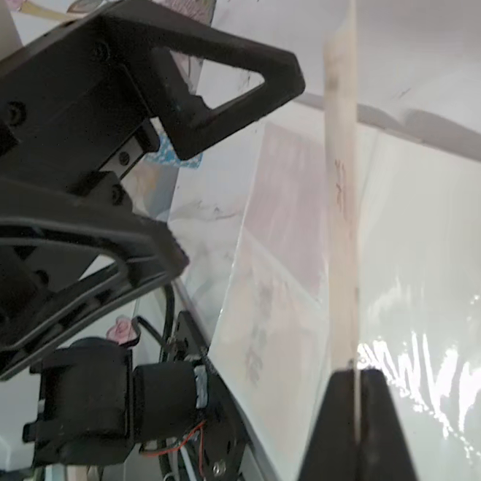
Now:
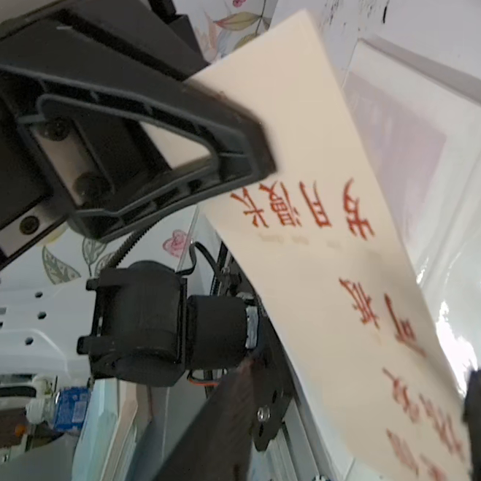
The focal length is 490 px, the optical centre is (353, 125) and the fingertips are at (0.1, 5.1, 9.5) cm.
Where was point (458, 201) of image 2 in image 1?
[360, 210]
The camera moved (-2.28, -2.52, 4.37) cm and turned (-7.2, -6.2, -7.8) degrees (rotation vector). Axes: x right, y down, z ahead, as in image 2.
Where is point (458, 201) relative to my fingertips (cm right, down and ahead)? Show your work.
Match in image 1: (360, 210)
Lens distortion: small
With the camera's turn undone = (360, 210) rotated by (7.2, 6.2, 7.8) degrees = (405, 152)
Shift in x = 405 − 458 = -53 px
Pixels from centre = 405 − 353 = 52 px
Depth = (focal length × move right − pixels from centre × move ahead) ÷ shift = (490 × (-2.28) − 52 × 4.37) ÷ (-53) = (-1117.2 − 227.24) ÷ (-53) = -1344.44 ÷ (-53) = 25.4 cm
Right of the camera ≈ 5.4 cm
Down from the camera ≈ 3.7 cm
From the fingertips = (right, down, depth) − fingertips = (5.4, 3.7, 25.4) − (0.1, 5.1, 9.5) = (5.3, -1.4, 15.9) cm
Would the fingertips close on that exact spot? no
